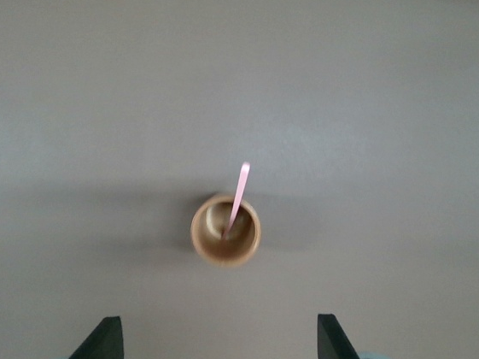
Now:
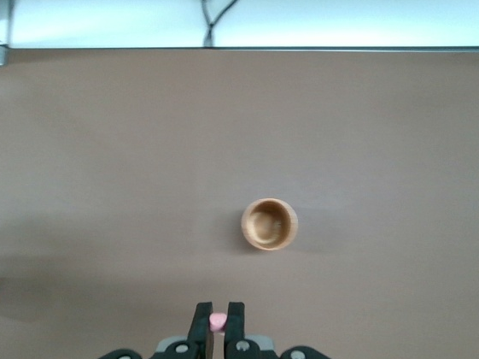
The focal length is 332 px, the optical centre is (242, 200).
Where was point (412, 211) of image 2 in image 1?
[413, 203]
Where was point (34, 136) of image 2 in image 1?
out of view
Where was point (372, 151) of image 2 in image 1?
[371, 125]
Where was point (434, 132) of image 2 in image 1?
[451, 102]
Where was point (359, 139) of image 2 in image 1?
[355, 109]
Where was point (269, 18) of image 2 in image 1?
out of view
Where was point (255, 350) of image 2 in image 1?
on the gripper
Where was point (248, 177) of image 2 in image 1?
[210, 155]
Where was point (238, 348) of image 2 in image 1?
on the gripper
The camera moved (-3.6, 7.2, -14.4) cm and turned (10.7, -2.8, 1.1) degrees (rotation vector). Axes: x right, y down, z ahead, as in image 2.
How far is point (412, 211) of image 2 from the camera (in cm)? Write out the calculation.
Same point in image 1: (413, 203)
Lens distortion: small
With the camera's turn undone = (413, 203) rotated by (-10.7, 2.8, -1.1) degrees = (438, 263)
Parallax in y = 263 - 211 = 52 px
Pixels from centre = 263 - 200 = 63 px
Depth = (focal length * move down - pixels from centre * move ahead) / parallax = (332 * 7.2 - 63 * (-14.4)) / 52 = (2390.4 - (-907.2)) / 52 = 3297.6 / 52 = 63.4 cm
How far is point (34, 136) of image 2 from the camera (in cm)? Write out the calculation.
Same point in image 1: out of view, so can't triangulate
Depth ≈ 65.9 cm
